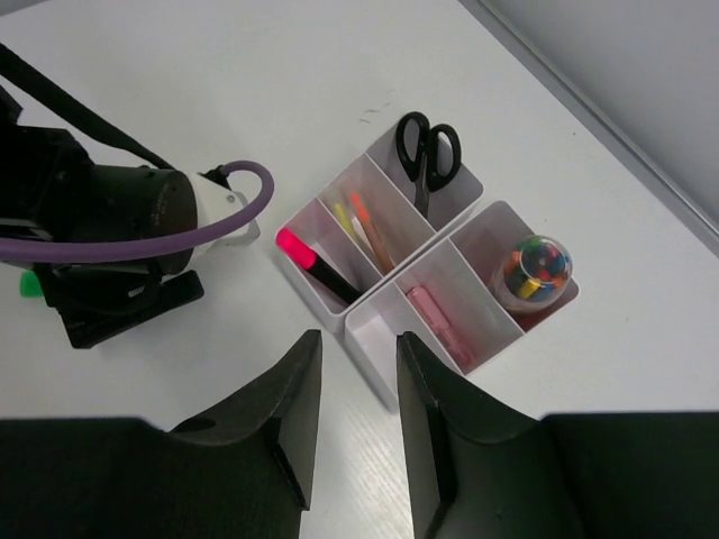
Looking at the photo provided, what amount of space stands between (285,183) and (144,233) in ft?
0.949

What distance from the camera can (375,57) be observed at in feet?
1.820

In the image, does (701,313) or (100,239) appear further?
(701,313)

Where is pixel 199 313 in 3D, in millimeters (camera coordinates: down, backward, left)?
(37, -421, 161)

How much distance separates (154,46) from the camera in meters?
0.530

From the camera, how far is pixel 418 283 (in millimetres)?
422

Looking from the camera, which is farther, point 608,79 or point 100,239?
point 608,79

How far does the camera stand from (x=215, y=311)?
424 mm

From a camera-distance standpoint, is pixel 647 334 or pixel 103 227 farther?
pixel 647 334

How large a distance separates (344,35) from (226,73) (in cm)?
15.9

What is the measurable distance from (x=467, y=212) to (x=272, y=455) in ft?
0.993

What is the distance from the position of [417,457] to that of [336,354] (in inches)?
12.28

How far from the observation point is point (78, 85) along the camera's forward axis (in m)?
0.500

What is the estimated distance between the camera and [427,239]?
1.189 feet

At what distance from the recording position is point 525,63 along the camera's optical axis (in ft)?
1.899

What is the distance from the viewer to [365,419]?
40.1 cm

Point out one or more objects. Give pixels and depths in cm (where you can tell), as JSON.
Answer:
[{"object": "pink highlighter", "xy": [320, 270], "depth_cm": 37.7}, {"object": "pink tube", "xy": [436, 320]}]

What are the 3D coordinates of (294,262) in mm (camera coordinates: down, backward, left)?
(-11, -379, 62)
